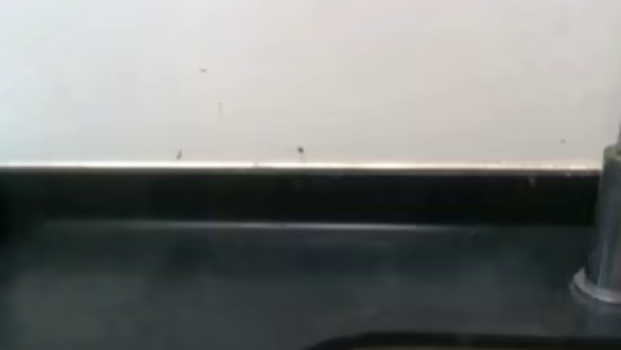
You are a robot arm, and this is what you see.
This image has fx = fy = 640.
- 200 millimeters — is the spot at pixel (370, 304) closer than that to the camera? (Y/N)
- N
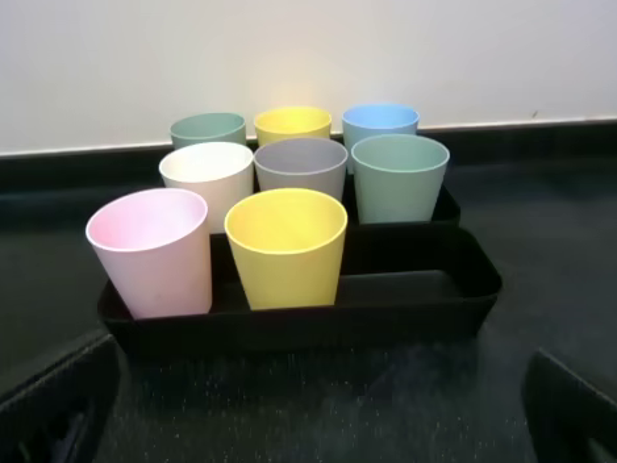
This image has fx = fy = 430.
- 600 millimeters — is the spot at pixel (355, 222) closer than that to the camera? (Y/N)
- Y
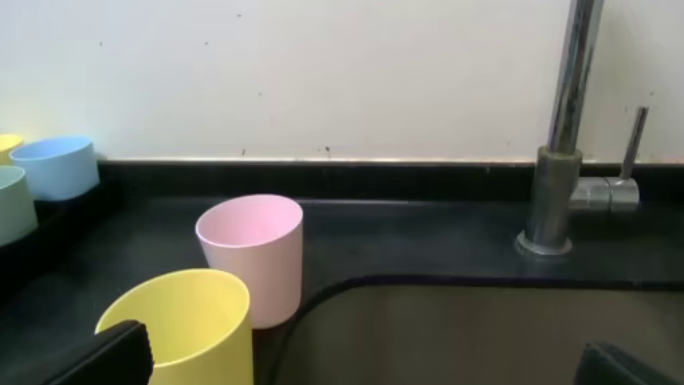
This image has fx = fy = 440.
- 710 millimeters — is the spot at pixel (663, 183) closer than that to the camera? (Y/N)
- Y
